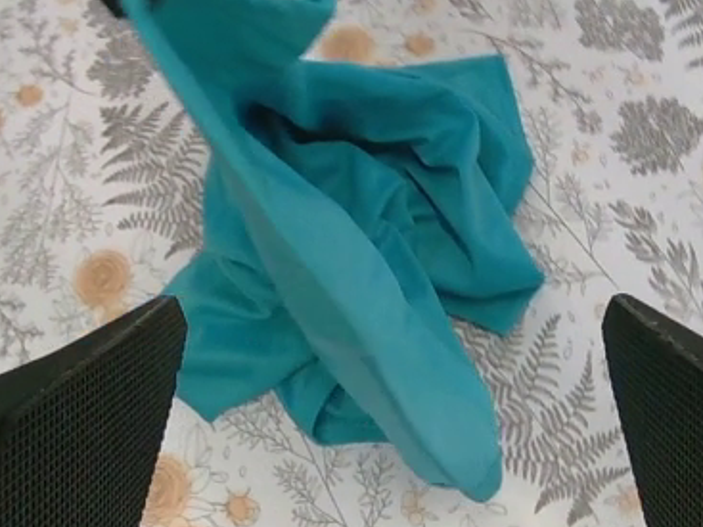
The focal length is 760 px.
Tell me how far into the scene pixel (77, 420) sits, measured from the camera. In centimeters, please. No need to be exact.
Estimated at 11 centimeters.
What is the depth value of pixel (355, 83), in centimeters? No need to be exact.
45 centimeters or so.
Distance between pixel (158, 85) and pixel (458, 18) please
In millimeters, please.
Roughly 232 millimeters in a straight line.
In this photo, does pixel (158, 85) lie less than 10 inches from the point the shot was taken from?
No
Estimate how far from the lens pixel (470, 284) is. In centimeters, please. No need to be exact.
The camera is 44 centimeters from pixel (470, 284).
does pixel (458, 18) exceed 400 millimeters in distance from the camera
Yes
